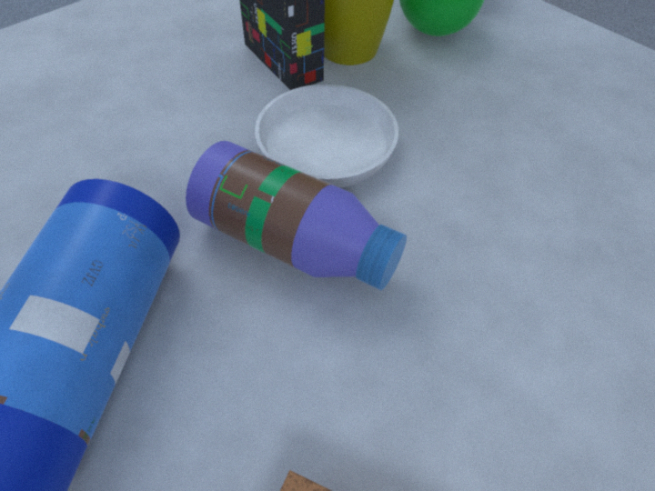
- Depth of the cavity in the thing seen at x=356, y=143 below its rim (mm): 12 millimetres
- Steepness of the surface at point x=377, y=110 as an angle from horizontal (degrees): 72°
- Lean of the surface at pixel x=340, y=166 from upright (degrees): 90°
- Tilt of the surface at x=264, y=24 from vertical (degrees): 0°
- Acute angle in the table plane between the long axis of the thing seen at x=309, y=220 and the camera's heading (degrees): 61°
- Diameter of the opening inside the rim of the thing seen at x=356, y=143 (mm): 86 millimetres
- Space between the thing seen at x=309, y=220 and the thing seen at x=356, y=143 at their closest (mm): 13 millimetres
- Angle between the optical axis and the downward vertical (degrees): 37°
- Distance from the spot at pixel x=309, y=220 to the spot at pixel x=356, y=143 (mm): 113 millimetres
